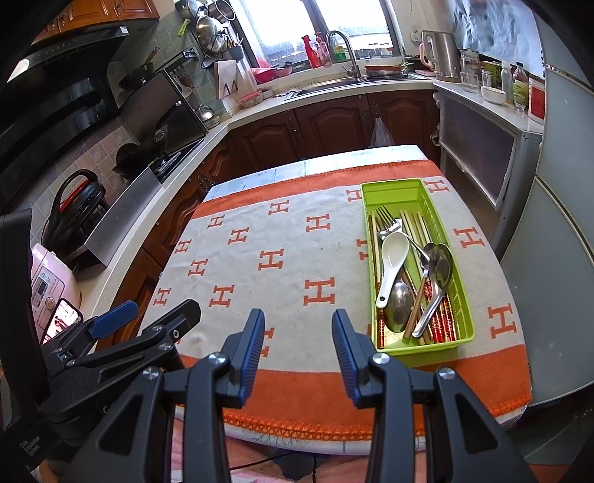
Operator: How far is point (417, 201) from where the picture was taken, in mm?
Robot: Its depth is about 379 millimetres.
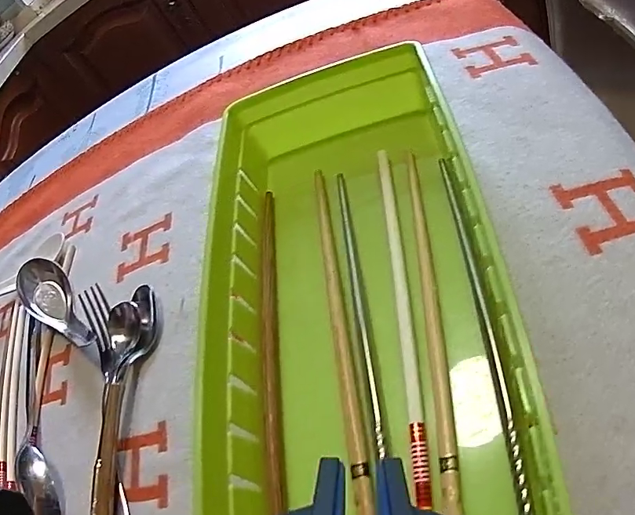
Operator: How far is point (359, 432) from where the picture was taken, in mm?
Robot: Its depth is about 177 millimetres.
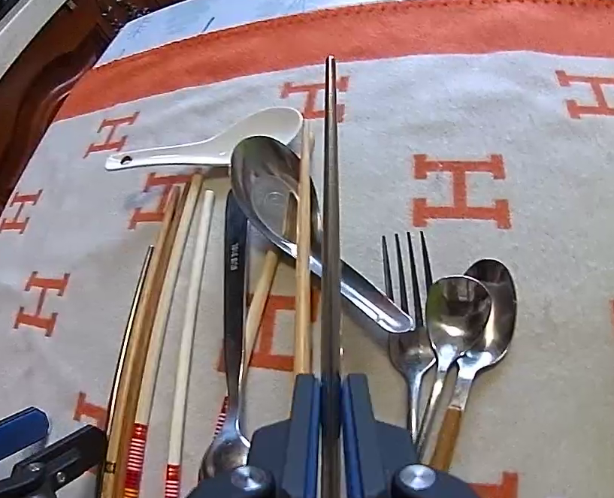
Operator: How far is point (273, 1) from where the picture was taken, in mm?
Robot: Its depth is about 380 millimetres.
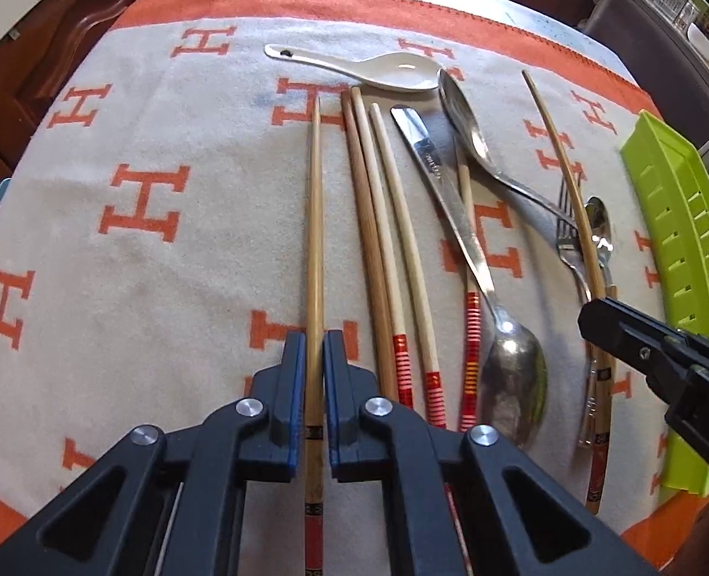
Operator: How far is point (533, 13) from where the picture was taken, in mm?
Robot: Its depth is about 304 millimetres.
